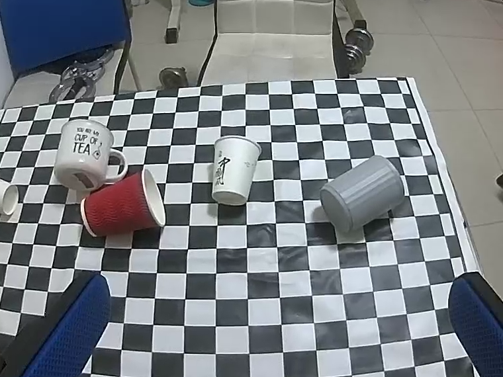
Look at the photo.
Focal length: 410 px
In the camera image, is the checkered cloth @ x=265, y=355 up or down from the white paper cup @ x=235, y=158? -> down
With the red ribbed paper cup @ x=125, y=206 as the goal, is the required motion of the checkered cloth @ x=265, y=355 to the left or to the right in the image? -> left
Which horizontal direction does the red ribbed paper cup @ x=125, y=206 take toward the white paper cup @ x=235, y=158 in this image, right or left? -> right
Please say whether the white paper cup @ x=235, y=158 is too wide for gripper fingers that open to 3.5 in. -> no
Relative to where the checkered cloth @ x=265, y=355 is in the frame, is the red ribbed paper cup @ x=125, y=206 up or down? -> up
